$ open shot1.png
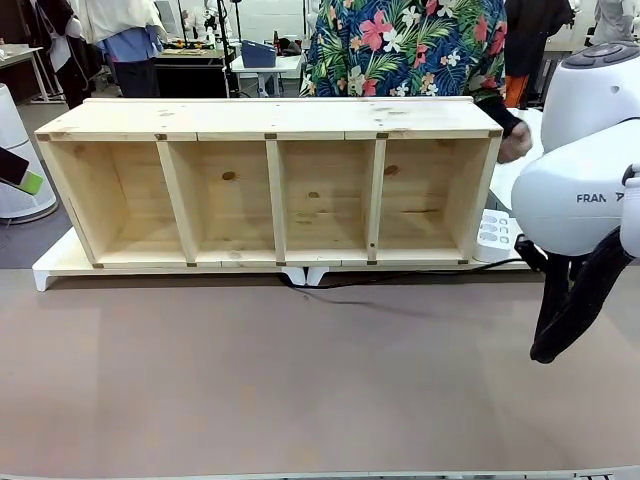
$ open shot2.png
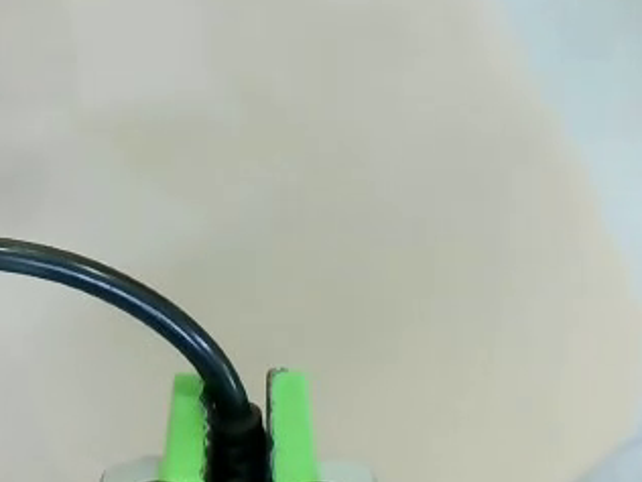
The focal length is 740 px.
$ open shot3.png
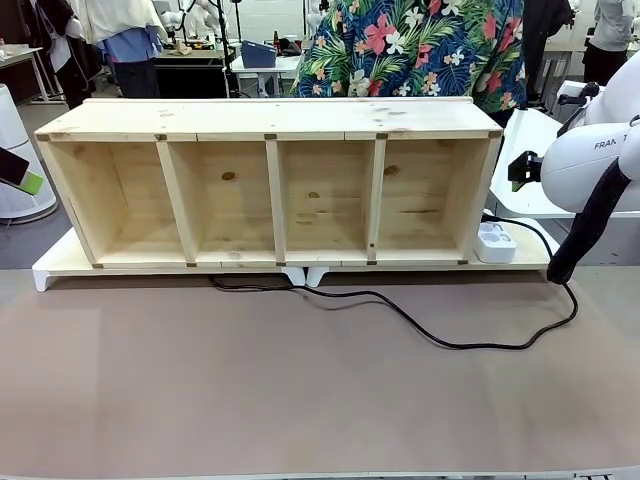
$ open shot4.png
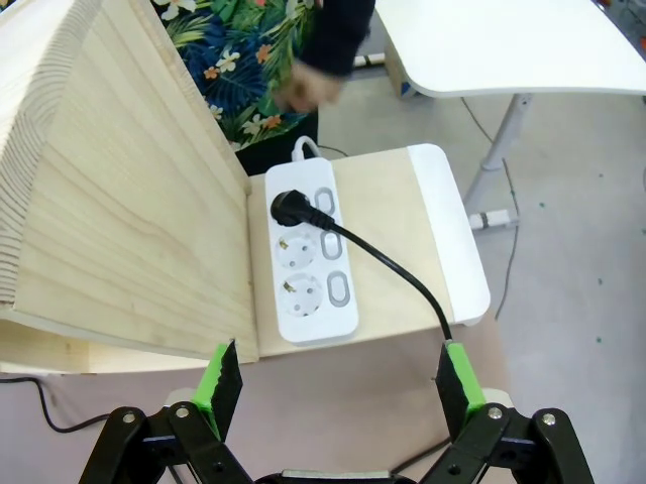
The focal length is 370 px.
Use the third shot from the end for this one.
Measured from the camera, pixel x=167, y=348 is 315 millimetres away.
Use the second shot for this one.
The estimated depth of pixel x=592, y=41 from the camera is 1352 millimetres.
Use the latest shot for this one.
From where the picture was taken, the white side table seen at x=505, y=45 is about 535 millimetres away.
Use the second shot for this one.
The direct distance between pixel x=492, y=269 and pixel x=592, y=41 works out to 1172 millimetres.
